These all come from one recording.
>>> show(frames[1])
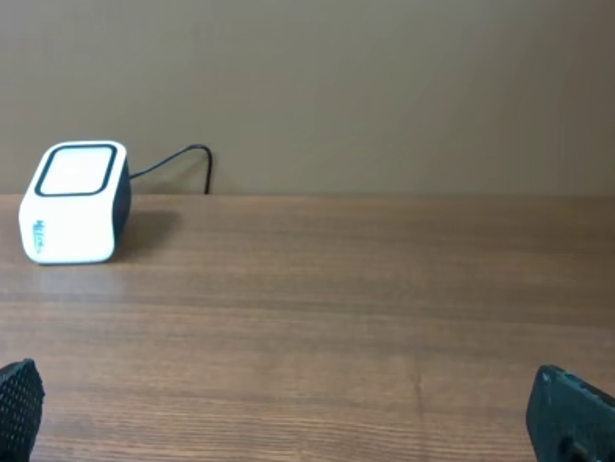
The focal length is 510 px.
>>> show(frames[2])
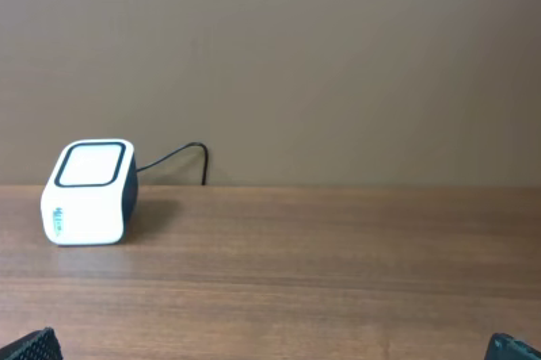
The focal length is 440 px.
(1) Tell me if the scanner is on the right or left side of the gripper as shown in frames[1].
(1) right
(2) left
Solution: (2)
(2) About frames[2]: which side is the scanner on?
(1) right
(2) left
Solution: (2)
